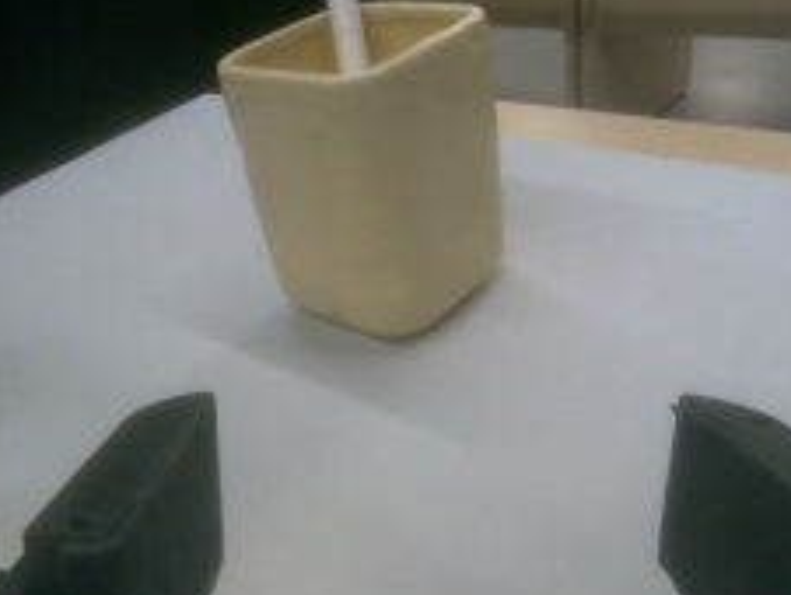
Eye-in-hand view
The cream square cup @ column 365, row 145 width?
3.8 in
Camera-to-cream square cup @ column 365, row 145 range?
10.2 in
